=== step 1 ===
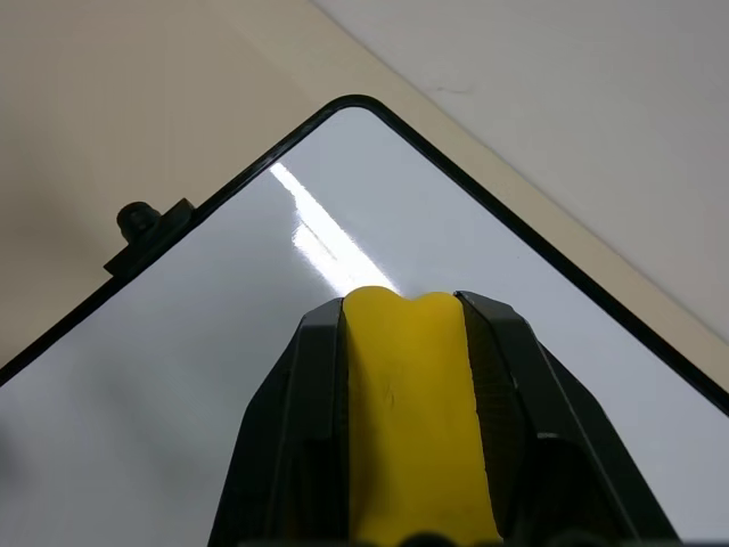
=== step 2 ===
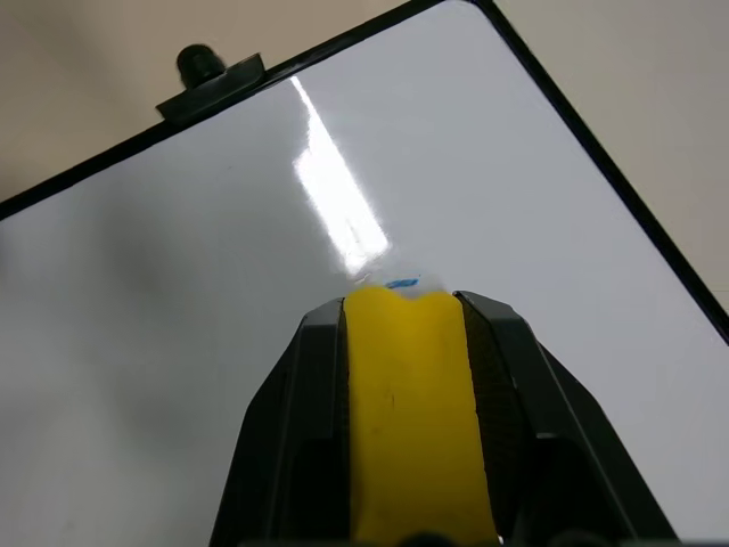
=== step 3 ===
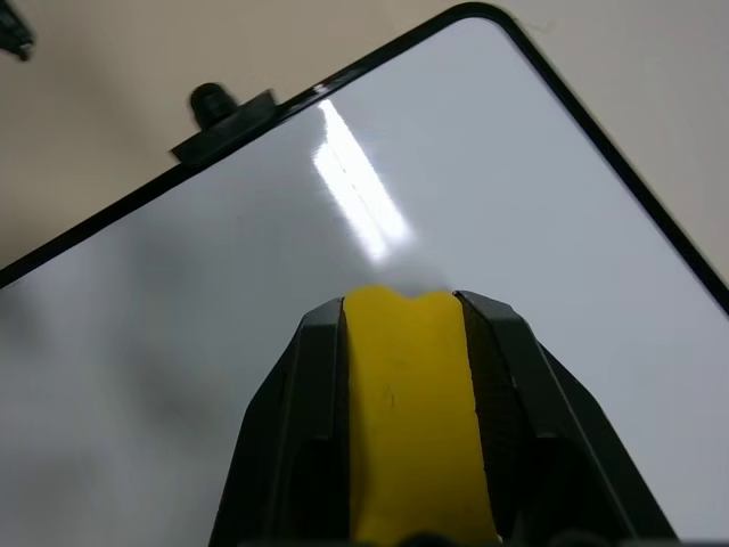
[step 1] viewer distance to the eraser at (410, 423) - 85 millimeters.
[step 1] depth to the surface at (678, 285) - 134 millimeters.
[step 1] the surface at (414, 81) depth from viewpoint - 165 millimeters.
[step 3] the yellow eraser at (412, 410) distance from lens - 82 millimeters.
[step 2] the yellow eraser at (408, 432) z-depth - 80 millimeters.
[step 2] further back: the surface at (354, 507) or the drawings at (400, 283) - The drawings at (400, 283).
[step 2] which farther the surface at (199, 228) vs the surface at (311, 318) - The surface at (199, 228).
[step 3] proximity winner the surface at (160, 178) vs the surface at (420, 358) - The surface at (420, 358).
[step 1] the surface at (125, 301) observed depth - 121 millimeters.
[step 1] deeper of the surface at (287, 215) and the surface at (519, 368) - The surface at (287, 215).
